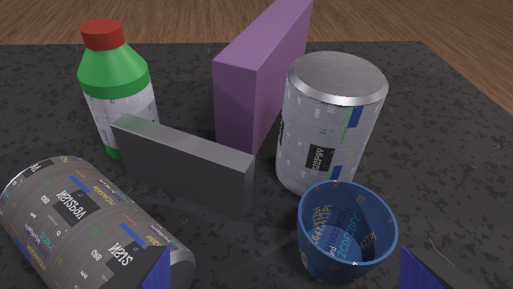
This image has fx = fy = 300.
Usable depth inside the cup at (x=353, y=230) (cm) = 4.6
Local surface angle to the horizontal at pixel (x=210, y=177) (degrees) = 90
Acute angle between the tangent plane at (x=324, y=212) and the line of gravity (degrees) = 12
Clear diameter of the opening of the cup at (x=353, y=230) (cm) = 6.1
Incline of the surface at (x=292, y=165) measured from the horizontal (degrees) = 90
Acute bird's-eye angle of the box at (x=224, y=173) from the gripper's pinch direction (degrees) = 22
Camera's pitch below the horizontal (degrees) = 43
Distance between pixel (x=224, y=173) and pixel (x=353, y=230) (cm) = 11.2
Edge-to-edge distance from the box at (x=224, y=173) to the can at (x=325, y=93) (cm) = 3.5
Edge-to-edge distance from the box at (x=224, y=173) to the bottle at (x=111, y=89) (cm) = 0.6
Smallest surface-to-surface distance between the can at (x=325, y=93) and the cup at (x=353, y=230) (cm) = 1.6
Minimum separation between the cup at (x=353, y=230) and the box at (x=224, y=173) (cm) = 4.1
